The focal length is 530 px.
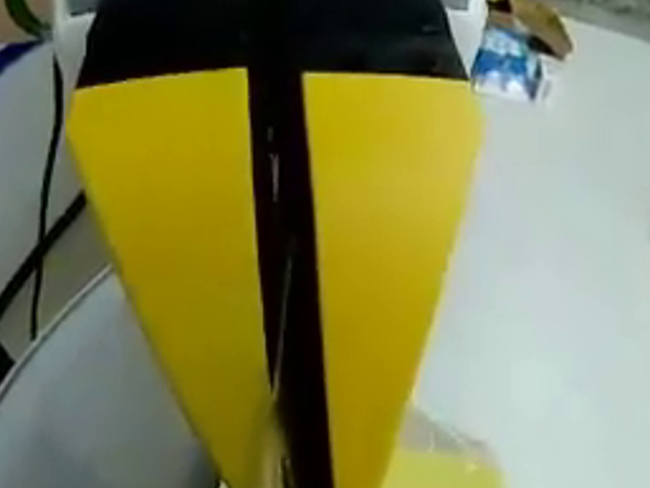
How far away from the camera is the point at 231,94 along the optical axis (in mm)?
71

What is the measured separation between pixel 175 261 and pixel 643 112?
1.198m

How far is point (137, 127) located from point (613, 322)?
1.959 feet

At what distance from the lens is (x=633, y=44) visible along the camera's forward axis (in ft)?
4.611

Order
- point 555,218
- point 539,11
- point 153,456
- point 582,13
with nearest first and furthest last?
point 153,456
point 555,218
point 539,11
point 582,13

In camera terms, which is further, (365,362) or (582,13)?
(582,13)

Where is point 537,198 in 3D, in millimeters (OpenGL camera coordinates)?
(297, 73, -715)

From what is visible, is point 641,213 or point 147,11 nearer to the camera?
point 147,11

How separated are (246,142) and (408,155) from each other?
2.1 cm

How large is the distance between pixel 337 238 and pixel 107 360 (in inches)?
13.79

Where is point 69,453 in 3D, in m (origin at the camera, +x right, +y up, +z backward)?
(-0.183, -0.137, -0.322)

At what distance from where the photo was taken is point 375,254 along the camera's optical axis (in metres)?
0.066

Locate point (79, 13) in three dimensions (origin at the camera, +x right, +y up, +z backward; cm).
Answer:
(-4.4, 4.3, -8.3)

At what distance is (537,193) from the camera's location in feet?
2.372

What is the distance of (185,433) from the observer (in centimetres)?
42.5

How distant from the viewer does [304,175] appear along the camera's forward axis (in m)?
0.069

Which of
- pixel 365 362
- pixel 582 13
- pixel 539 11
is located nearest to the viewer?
pixel 365 362

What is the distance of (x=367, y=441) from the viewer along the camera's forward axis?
0.211ft

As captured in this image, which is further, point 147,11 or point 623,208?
point 623,208

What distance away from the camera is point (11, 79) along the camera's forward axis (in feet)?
4.679

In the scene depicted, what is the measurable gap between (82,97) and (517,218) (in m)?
0.671

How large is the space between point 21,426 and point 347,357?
1.051ft

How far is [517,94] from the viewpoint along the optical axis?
0.963 m
